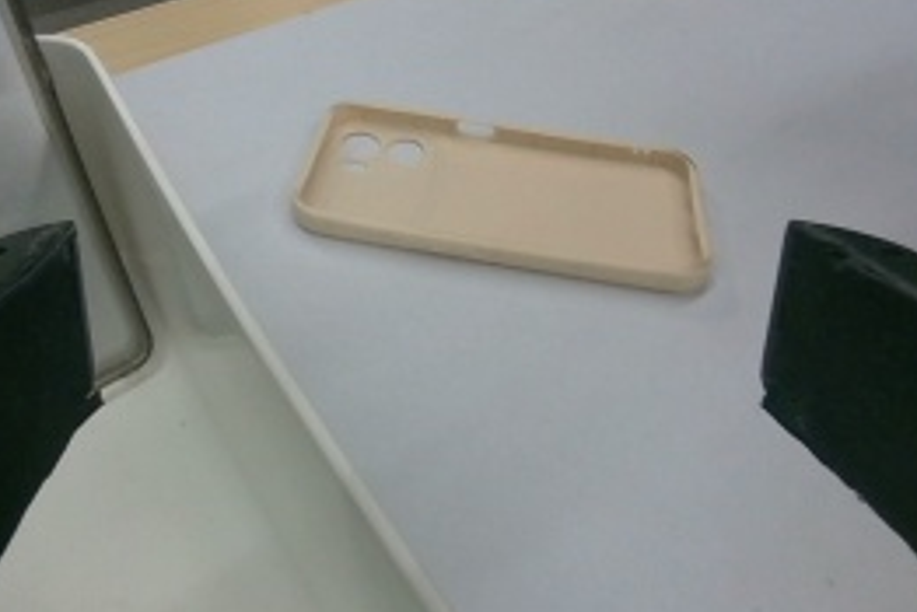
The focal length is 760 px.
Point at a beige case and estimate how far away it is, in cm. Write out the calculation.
Position in the image: (432, 183)
Endpoints: (308, 165), (706, 226)
Span in pixels = √((706 − 308)² + (226 − 165)²) = 403 px
True span ≈ 16.9 cm
Distance from the camera = focal length × true span / span in pixels = 760 × 16.9 / 403 = 31.9 cm
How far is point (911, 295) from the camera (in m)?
0.074
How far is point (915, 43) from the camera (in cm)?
43.5
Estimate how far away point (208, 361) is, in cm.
21.1
